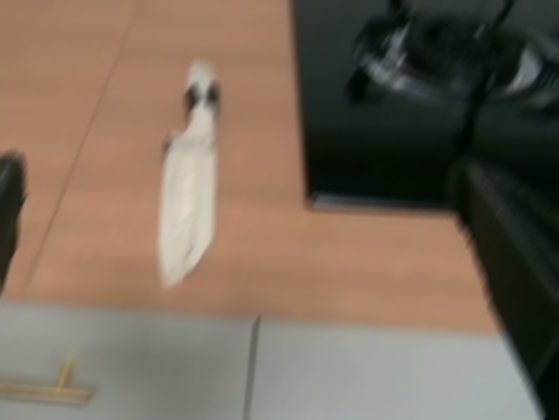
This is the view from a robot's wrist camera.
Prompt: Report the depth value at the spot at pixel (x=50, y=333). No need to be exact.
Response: 37 centimeters

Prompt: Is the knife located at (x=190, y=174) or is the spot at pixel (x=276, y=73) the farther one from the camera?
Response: the spot at pixel (x=276, y=73)

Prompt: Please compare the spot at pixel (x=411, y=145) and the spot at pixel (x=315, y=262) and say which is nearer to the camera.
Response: the spot at pixel (x=315, y=262)

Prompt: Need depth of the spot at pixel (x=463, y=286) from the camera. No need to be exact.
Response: 39 centimeters

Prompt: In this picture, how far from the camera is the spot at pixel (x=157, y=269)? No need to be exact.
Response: 37 centimeters

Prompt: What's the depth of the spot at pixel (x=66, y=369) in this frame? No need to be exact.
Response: 41 centimeters

